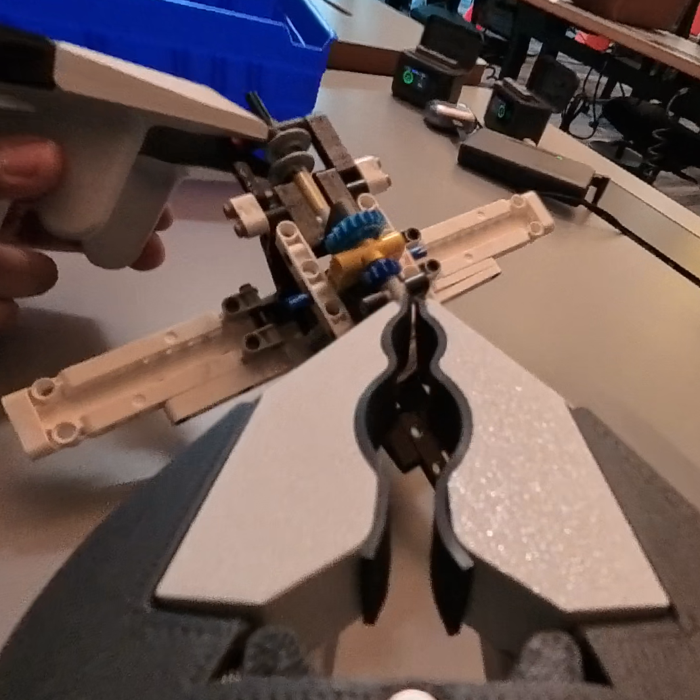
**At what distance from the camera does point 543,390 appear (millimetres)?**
95 millimetres

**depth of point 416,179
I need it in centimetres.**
48.3 centimetres

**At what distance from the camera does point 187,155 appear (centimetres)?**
21.3 centimetres

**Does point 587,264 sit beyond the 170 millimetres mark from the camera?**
Yes

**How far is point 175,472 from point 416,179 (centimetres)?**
44.2 centimetres

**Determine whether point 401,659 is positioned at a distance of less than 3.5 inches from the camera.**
No

